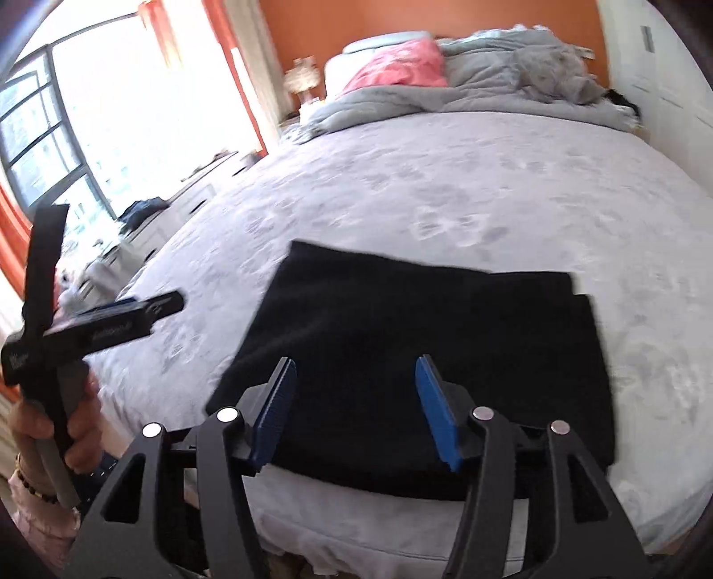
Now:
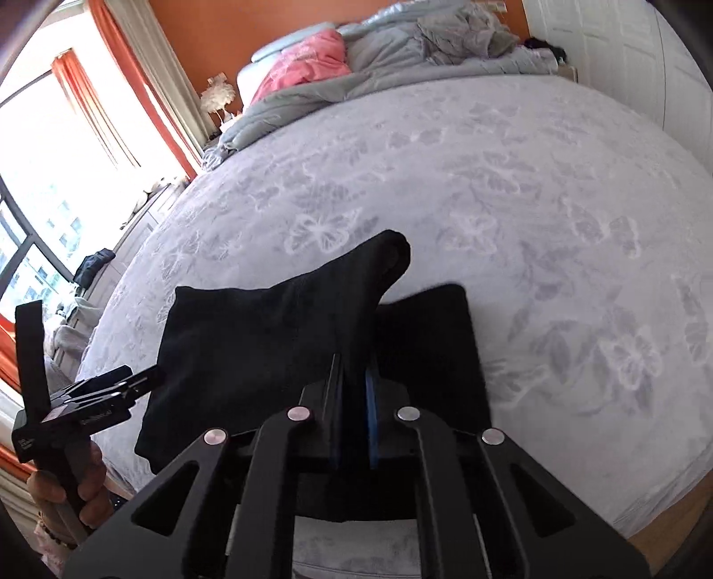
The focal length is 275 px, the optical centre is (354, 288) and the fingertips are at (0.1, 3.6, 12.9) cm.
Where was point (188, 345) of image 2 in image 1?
[319, 301]
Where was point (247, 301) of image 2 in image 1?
[391, 271]
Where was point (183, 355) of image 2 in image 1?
[309, 310]
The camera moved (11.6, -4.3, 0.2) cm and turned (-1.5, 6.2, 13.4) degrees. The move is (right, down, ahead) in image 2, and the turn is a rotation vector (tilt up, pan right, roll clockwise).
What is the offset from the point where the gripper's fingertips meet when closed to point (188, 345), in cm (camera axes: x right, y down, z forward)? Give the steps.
Same point in image 1: (319, 301)
Lens distortion: too large to triangulate
Estimated depth ≈ 24.3 cm
Right of the camera ≈ -17.3 cm
Down from the camera ≈ 5.9 cm
From the fingertips = (right, down, depth) - fingertips = (-17.3, 5.9, 24.3) - (0.1, 3.6, 12.9) = (-17.4, 2.3, 11.4) cm
Is that point where the fingertips would close? no
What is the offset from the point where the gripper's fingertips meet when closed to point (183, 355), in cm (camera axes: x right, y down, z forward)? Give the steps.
Same point in image 1: (309, 310)
Lens distortion: too large to triangulate
Estimated depth ≈ 23.8 cm
Right of the camera ≈ -17.7 cm
Down from the camera ≈ 7.0 cm
From the fingertips = (right, down, depth) - fingertips = (-17.7, 7.0, 23.8) - (0.1, 3.6, 12.9) = (-17.8, 3.4, 10.9) cm
Is that point where the fingertips would close? no
